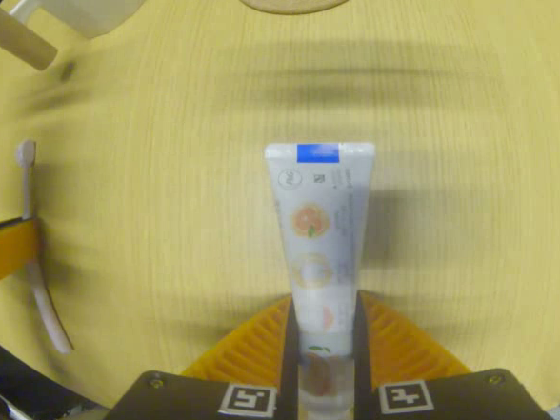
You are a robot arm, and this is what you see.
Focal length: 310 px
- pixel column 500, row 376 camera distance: 6.0 centimeters.
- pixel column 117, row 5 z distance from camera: 15.7 centimeters.
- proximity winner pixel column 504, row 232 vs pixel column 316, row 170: Pixel column 316, row 170.
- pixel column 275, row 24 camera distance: 15.5 centimeters.
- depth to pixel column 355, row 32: 14.6 centimeters.
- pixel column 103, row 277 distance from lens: 17.0 centimeters.
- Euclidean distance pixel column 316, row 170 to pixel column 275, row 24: 12.6 centimeters.
